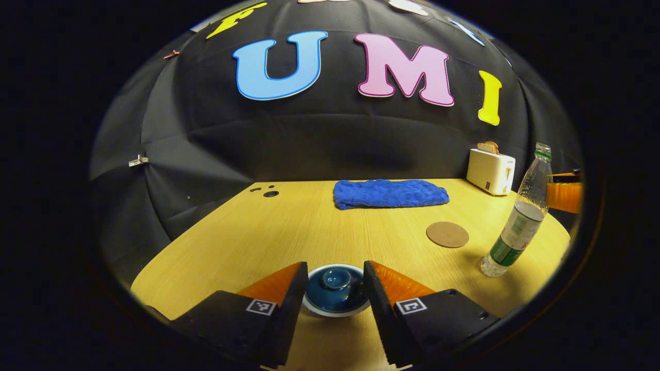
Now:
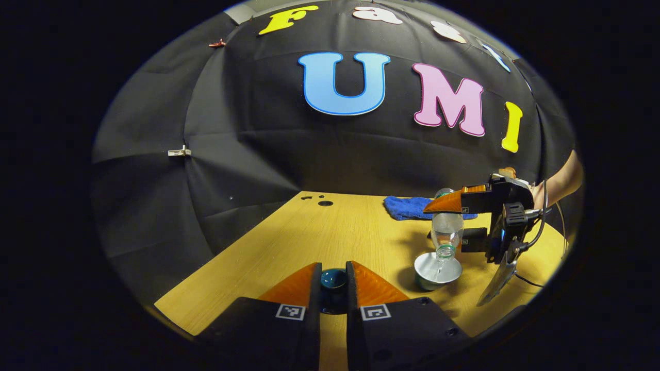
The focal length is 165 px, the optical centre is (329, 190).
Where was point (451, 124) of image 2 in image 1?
[409, 93]
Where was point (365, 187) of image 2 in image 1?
[315, 174]
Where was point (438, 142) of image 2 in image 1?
[394, 115]
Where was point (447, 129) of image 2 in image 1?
[403, 98]
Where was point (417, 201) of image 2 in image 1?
[371, 184]
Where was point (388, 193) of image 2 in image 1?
[342, 177]
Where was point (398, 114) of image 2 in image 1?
[339, 88]
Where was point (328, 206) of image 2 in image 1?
[273, 197]
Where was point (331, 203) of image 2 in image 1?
[277, 193]
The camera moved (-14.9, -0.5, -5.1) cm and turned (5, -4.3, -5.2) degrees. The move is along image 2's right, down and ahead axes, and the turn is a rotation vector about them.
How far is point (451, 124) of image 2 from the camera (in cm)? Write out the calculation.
Match in image 1: (409, 93)
Lens distortion: too large to triangulate
Estimated depth ≈ 44.6 cm
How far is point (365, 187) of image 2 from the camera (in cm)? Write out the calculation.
Match in image 1: (315, 174)
Lens distortion: small
With the camera's turn undone = (315, 174) rotated by (-5, 4.3, 5.2) degrees = (328, 188)
Disparity in x = 328 − 365 = -37 px
Pixels from centre = 328 − 329 = -1 px
Depth = (focal length × move right − pixels from centre × move ahead) / disparity = (165 × (-14.9) − (-1) × (-5.1)) / (-37) = (-2458.5 − 5.1) / (-37) = -2463.6 / (-37) = 66.6 cm
